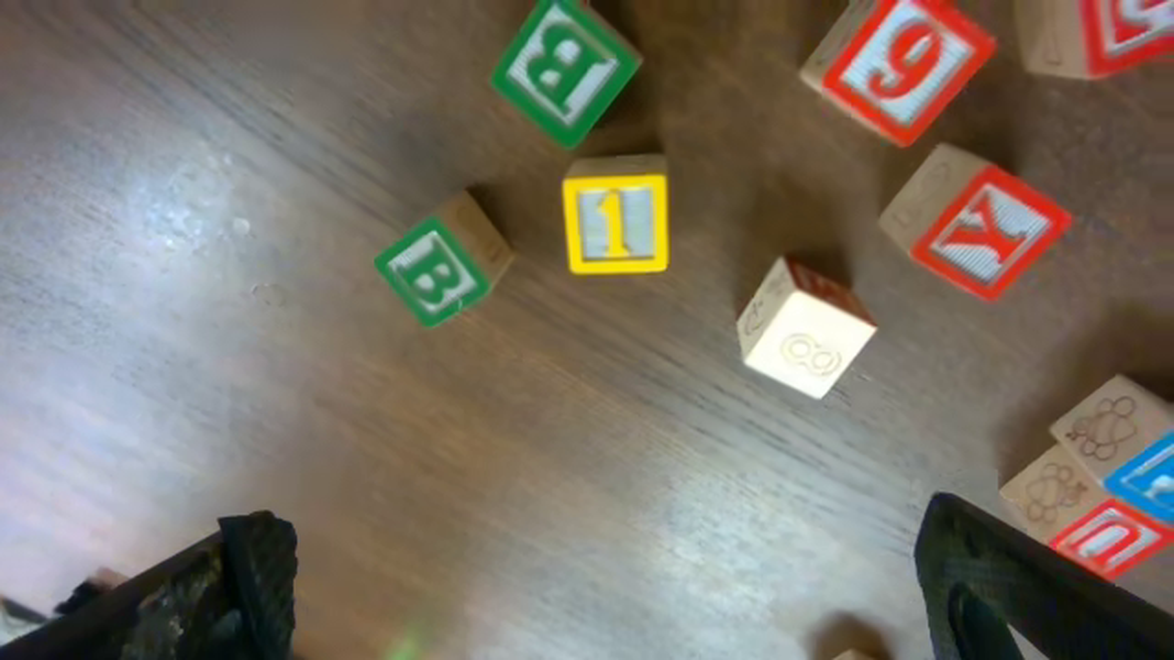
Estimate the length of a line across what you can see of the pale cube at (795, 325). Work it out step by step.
True size ~ 3.8 cm
Edges: (752, 298), (851, 361)
Apparent size = sqrt((851 - 752)**2 + (361 - 298)**2) = 117 px
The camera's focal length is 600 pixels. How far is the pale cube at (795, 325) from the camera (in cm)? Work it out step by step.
Depth = focal length * true size / apparent size = 600 * 3.8 / 117 = 19.5 cm
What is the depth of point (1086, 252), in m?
0.19
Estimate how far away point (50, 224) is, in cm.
24.2
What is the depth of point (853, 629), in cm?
28.6
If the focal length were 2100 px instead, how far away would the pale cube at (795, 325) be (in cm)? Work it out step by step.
Depth = focal length * true size / apparent size = 2100 * 3.8 / 117 = 68.2 cm
